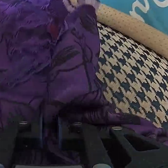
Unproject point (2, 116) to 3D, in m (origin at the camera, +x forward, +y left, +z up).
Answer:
(0.170, 0.082, -0.035)

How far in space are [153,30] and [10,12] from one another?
0.27 m

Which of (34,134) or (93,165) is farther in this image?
(34,134)

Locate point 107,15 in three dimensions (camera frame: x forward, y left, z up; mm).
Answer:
(340, -49, 132)

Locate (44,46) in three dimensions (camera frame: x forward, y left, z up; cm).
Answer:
(25.2, 5.6, 5.3)

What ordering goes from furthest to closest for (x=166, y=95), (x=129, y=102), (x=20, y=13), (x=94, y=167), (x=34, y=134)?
(x=20, y=13)
(x=166, y=95)
(x=129, y=102)
(x=34, y=134)
(x=94, y=167)

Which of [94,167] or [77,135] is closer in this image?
[94,167]

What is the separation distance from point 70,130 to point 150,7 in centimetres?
32.1

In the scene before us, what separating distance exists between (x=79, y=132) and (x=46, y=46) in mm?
183

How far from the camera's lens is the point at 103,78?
245 millimetres

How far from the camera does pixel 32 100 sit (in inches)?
7.40

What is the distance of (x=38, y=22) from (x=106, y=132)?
0.822 ft

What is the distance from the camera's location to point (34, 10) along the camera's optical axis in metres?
0.31

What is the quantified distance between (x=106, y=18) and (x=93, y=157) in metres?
0.32

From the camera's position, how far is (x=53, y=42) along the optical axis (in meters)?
0.26

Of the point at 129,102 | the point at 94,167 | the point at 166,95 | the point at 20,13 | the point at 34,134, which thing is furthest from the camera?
the point at 20,13

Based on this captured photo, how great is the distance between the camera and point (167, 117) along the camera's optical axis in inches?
8.80

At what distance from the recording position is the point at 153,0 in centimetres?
31.9

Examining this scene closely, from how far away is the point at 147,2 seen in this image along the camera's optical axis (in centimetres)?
32.4

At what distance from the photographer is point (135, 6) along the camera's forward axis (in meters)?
0.34

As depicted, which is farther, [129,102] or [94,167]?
[129,102]

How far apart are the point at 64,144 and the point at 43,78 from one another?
127 mm

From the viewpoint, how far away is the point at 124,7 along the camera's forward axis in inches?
13.70
